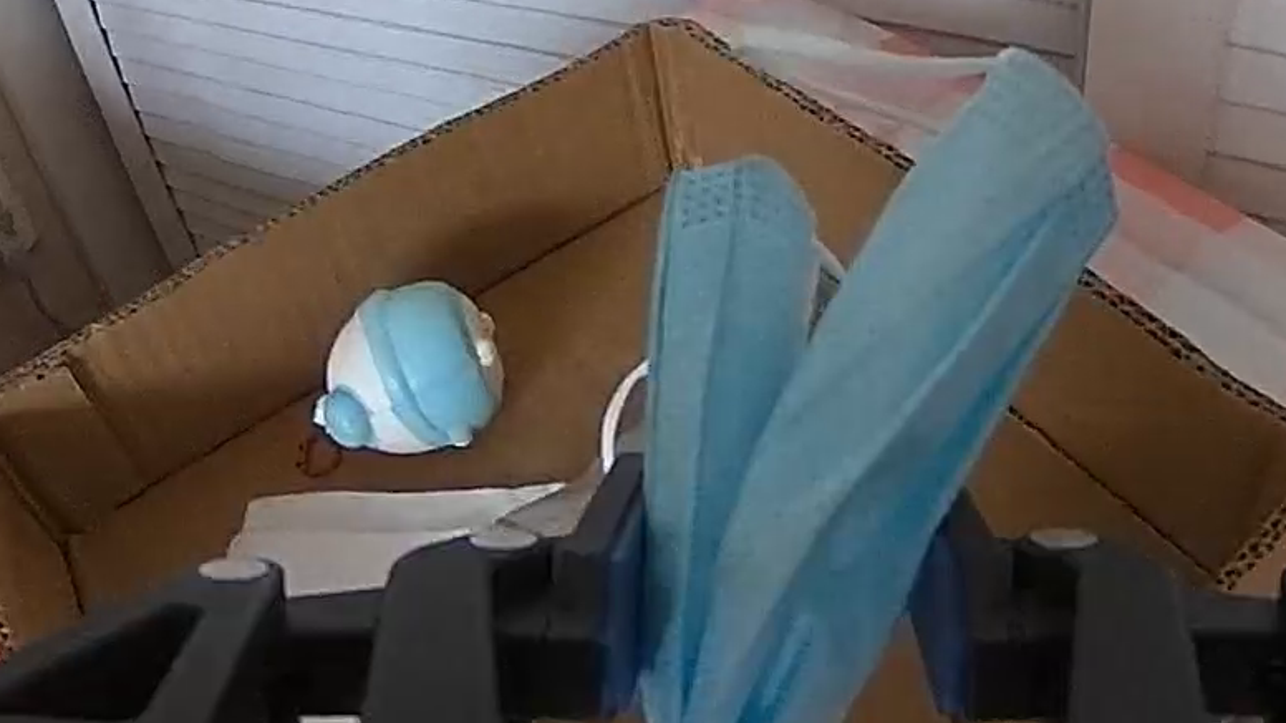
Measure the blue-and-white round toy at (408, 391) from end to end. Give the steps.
Actual size ≈ 4.5 cm
Edge pixels: (402, 453), (419, 282)
Size in pixels = √((419 - 402)² + (453 - 282)²) = 172 px
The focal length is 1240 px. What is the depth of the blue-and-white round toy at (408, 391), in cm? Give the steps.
Depth = focal length × actual size / size in pixels = 1240 × 4.5 / 172 = 32.4 cm
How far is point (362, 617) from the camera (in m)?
0.092
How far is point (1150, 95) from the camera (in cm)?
43.3
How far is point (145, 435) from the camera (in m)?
0.310
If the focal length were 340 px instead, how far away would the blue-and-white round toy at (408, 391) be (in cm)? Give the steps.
Depth = focal length × actual size / size in pixels = 340 × 4.5 / 172 = 8.9 cm
